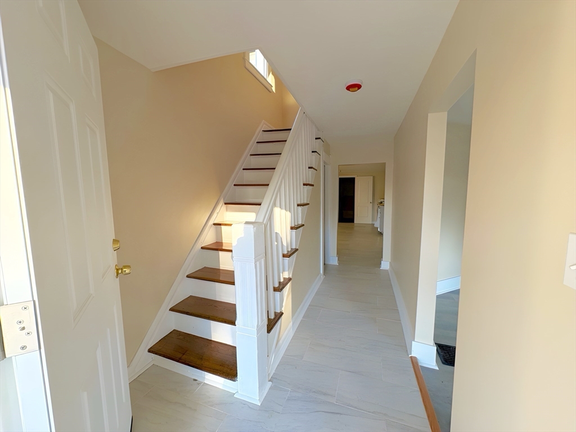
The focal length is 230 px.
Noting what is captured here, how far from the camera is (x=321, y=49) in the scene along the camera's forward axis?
1366 mm

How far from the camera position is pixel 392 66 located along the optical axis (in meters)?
1.56

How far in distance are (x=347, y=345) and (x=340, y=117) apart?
2.33 m

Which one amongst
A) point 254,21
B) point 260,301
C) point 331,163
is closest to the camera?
point 254,21

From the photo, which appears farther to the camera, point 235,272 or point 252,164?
point 252,164

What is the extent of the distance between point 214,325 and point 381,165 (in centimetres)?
486

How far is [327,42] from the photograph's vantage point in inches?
51.4

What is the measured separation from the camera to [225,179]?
2623 mm

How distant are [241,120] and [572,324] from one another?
3107 mm

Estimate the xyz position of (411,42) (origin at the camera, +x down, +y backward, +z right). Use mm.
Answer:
(-974, -1307, 693)

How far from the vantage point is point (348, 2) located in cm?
103

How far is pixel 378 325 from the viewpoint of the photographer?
234 centimetres

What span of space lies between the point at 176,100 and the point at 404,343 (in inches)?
113

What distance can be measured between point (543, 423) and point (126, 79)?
235 cm

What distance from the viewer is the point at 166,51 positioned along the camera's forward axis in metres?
1.44

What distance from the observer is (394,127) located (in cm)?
311

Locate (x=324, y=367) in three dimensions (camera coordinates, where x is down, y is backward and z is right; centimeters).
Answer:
(116, -178, 28)

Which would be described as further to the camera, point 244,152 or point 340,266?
point 340,266

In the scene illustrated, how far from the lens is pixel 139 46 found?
4.61 feet

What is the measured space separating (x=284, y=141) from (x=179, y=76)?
4.98 ft

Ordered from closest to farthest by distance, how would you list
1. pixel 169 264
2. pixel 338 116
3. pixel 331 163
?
pixel 169 264 → pixel 338 116 → pixel 331 163

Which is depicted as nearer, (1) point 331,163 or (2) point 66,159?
(2) point 66,159

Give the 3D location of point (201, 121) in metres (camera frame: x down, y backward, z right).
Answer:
(-0.91, -2.24, -0.83)
